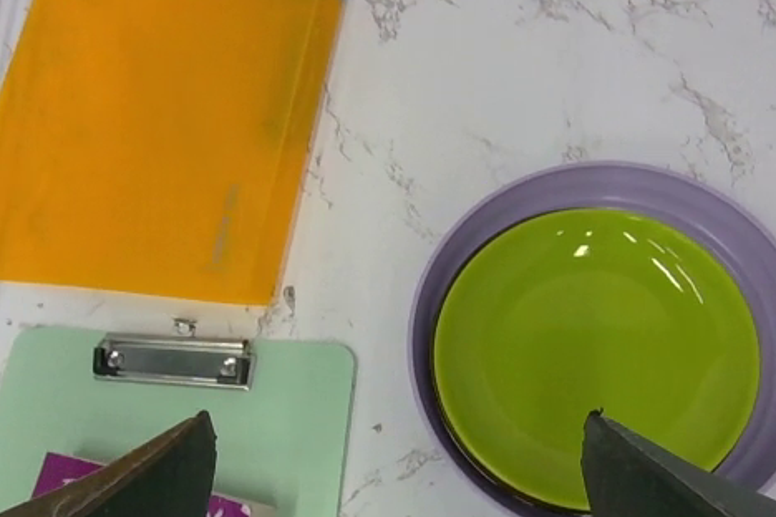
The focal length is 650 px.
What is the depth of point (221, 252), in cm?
37.4
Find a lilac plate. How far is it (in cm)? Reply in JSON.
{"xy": [682, 202], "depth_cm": 34.2}
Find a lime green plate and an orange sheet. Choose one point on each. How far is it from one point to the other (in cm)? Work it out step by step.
Lime green plate: pixel (591, 309), depth ≈ 33.7 cm
Orange sheet: pixel (140, 161), depth ≈ 41.9 cm
Offset across the image ≈ 28.7 cm
Depth offset = 41.9 − 33.7 = 8.2 cm
Straight-line distance = √(offset across the image² + depth offset²) = √(28.7² + 8.2²) = 29.8 cm
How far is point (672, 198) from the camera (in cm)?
34.3
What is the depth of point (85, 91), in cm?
44.6
